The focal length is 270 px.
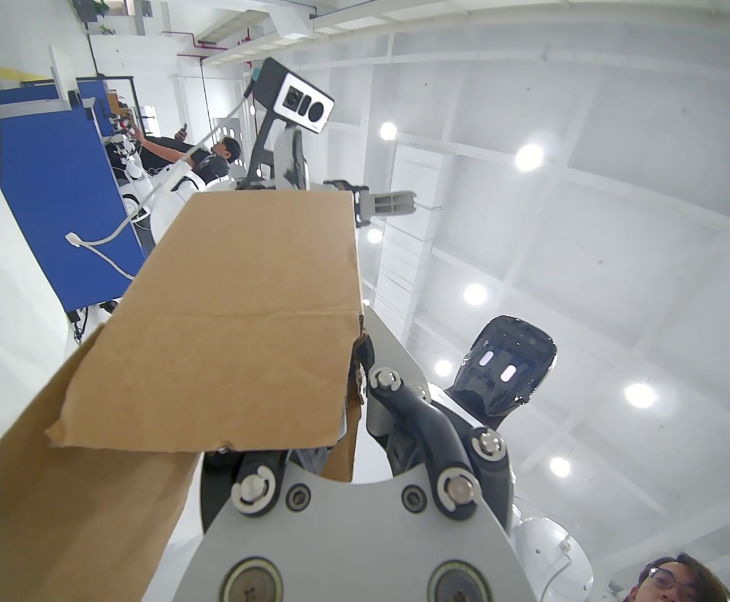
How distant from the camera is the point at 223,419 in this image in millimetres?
66

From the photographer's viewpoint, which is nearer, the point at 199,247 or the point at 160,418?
the point at 160,418

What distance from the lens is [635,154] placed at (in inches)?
131.27

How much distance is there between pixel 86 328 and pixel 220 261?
3.244 m

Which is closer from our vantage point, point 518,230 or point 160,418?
point 160,418

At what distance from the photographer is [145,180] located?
1.704m

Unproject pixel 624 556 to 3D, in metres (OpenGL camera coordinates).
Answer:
(4.568, -4.220, -3.947)

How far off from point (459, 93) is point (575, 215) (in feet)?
9.361

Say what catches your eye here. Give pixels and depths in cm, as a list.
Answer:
- carton (228, 320): 8.3 cm

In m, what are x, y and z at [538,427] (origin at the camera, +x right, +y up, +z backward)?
(3.292, -2.145, -4.759)

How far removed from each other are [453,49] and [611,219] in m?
3.730

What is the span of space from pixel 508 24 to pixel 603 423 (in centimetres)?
631.4

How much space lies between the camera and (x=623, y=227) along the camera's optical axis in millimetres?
3614

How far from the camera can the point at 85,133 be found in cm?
70.1

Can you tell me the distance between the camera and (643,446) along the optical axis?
3.748 metres

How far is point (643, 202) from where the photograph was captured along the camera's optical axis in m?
3.391

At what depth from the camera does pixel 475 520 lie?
0.191 feet

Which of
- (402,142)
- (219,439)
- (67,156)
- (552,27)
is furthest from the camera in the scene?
(402,142)
